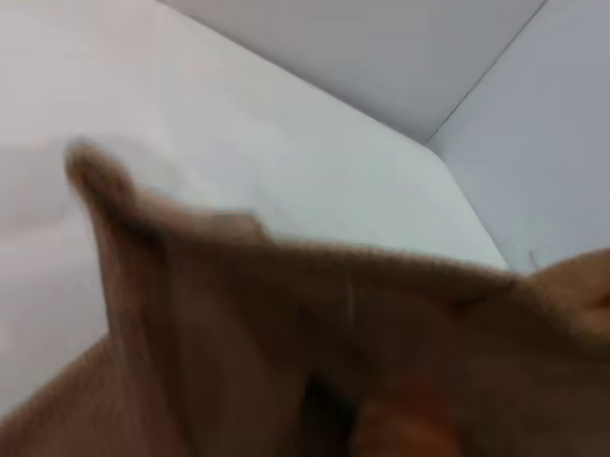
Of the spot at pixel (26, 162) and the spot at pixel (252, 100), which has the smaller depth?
spot at pixel (26, 162)
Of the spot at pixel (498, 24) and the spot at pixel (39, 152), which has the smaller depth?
spot at pixel (39, 152)
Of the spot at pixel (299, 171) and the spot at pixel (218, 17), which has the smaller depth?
spot at pixel (299, 171)
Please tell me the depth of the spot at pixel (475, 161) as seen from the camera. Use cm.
79.1
